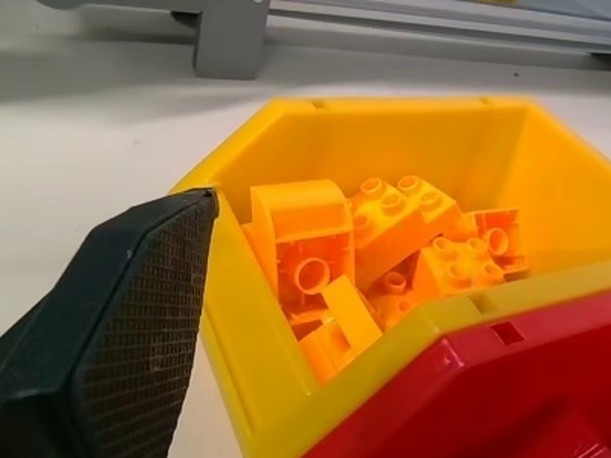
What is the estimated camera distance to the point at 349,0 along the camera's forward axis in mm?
402

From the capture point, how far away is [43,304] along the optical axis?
0.223ft

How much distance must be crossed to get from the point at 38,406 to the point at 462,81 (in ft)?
1.601

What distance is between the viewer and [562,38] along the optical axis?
20.02 inches

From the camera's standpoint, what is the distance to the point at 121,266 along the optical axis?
7.1 centimetres

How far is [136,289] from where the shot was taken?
0.234 feet

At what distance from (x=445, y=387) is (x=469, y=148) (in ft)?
0.538

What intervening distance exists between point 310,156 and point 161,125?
5.25 inches

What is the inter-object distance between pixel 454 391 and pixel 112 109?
0.270 m

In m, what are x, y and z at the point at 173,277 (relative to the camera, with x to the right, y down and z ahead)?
(-0.017, 0.006, 0.083)

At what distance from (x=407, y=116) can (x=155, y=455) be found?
0.197m

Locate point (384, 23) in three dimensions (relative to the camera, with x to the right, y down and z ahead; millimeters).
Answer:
(59, -153, 435)

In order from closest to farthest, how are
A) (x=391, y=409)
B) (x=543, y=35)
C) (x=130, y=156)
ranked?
(x=391, y=409) < (x=130, y=156) < (x=543, y=35)

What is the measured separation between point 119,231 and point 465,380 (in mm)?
95

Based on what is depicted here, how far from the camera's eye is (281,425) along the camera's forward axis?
0.521 ft

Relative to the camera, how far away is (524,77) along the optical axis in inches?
21.15

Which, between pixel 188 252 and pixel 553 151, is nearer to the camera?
pixel 188 252

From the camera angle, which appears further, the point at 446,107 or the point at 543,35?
the point at 543,35

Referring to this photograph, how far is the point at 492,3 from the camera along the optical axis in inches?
18.07

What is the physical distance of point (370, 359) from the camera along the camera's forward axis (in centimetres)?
15.2

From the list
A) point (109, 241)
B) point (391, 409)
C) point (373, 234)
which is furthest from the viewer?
point (373, 234)

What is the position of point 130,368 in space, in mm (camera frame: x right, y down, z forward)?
(-19, 15, 70)
